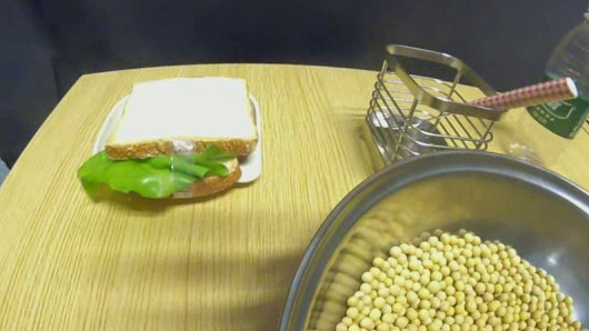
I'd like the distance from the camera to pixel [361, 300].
184 millimeters

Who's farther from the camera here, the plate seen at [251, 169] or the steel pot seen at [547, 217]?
the plate

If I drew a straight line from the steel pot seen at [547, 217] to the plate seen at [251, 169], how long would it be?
246 millimeters

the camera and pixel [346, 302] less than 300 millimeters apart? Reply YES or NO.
YES

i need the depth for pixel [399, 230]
208 millimeters

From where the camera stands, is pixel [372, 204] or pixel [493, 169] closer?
pixel [372, 204]

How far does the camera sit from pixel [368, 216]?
177 millimeters

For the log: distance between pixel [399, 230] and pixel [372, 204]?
48 millimeters

